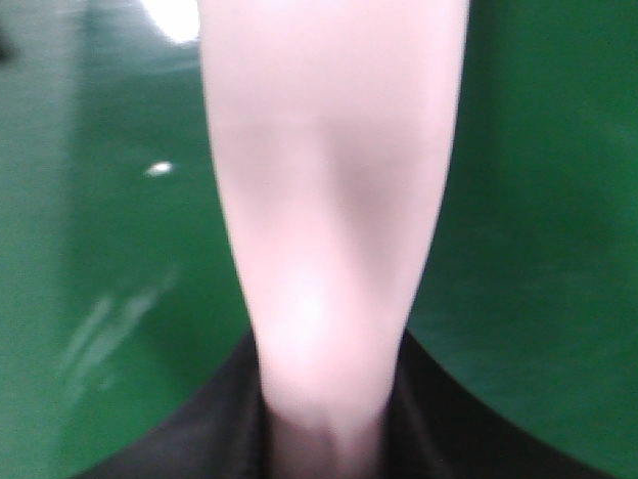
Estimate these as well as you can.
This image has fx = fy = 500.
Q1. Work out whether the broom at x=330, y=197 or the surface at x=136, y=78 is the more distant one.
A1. surface at x=136, y=78

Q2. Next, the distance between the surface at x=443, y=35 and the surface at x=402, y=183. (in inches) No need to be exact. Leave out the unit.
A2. 1

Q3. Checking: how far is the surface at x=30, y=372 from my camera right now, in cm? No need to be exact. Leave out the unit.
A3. 16

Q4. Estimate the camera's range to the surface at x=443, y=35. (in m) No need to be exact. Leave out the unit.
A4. 0.09

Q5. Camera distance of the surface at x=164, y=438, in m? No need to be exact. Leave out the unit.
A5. 0.07

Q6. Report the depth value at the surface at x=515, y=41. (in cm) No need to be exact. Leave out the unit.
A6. 12

